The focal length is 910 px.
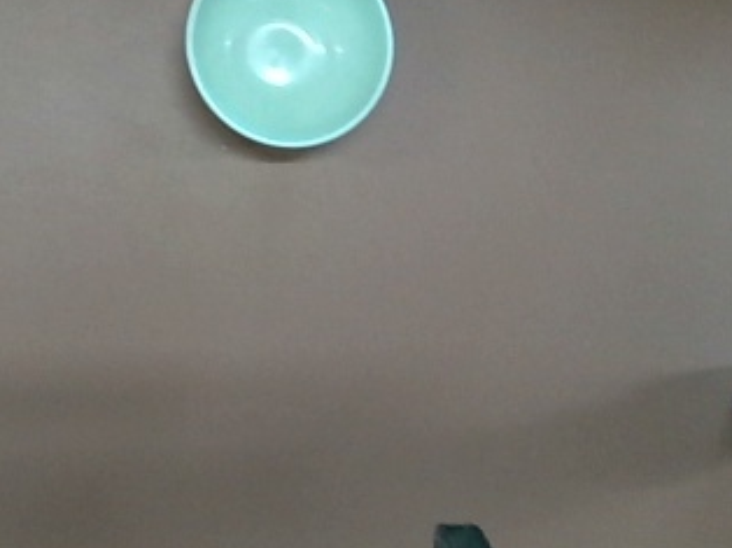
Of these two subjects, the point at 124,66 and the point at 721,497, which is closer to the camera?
the point at 124,66

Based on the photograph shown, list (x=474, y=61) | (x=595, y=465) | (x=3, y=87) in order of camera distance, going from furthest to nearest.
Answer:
(x=595, y=465) > (x=474, y=61) > (x=3, y=87)

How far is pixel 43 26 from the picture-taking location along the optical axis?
58.1cm

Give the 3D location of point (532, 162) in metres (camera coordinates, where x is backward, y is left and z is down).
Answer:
(-0.678, -0.119, -0.082)

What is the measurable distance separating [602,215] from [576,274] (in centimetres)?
4.7

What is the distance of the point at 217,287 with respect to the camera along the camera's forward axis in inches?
24.60

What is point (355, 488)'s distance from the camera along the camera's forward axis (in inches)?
25.98

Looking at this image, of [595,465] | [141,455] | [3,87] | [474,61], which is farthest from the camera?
[595,465]

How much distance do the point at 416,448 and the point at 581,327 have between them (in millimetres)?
151

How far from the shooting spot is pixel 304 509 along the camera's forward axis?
0.651 meters

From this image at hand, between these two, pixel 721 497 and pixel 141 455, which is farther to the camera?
pixel 721 497

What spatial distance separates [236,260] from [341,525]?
0.203 meters

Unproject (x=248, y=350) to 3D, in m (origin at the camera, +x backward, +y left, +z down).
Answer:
(-0.633, 0.083, 0.053)

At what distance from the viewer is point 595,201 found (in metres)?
0.693

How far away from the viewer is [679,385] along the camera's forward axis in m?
0.720

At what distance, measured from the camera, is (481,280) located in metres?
0.674

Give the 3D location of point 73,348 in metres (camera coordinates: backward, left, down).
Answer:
(-0.602, 0.200, 0.052)

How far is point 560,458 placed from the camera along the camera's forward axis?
2.292 ft

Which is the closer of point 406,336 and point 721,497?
point 406,336

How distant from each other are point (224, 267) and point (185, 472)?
0.476 feet

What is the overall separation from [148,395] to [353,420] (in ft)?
0.480

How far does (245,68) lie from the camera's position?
1.984 feet

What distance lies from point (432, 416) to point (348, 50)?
266 mm
